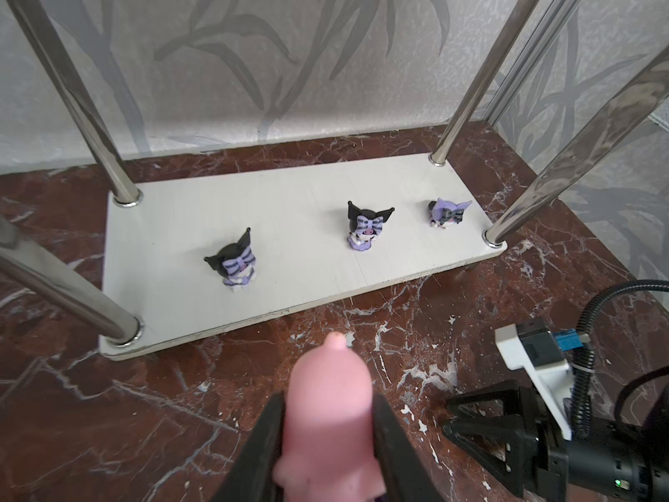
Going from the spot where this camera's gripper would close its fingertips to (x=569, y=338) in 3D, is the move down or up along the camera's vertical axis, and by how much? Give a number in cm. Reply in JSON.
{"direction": "down", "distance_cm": 2.2}

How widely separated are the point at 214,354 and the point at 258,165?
0.998 feet

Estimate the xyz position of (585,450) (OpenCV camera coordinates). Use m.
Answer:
(0.215, 0.160, 0.243)

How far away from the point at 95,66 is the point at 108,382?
38.3 cm

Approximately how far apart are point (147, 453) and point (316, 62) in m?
0.556

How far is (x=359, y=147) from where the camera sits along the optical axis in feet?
1.881

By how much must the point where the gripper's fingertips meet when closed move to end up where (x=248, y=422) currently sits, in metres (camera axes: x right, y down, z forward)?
(-0.090, 0.119, 0.204)

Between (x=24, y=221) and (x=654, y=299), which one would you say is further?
(x=654, y=299)

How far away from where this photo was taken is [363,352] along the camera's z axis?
0.360 metres

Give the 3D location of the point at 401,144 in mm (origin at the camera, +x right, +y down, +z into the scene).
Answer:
(144, -215, 607)

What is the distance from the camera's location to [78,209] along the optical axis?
39.0 cm

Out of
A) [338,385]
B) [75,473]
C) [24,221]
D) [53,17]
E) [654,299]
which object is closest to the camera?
[338,385]

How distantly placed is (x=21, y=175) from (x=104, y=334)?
0.349 meters

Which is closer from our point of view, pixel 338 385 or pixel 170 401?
pixel 338 385

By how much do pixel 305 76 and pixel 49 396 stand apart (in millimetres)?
533

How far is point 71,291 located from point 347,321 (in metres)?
0.278

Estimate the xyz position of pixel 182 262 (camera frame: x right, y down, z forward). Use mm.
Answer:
(-167, 12, 307)

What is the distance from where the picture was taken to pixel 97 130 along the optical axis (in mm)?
262

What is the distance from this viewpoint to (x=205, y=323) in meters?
0.279

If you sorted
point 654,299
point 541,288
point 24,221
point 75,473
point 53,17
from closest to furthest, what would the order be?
point 75,473 → point 53,17 → point 24,221 → point 541,288 → point 654,299

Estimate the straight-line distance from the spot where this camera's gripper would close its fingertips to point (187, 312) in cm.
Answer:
23.7

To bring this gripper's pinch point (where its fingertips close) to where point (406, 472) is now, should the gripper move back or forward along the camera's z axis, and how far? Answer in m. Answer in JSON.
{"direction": "back", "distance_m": 0.032}

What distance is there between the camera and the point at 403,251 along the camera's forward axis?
37.1 centimetres

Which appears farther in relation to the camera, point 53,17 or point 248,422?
point 53,17

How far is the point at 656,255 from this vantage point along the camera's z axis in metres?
0.537

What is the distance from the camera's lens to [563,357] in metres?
0.247

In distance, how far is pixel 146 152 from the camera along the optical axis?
1.590 feet
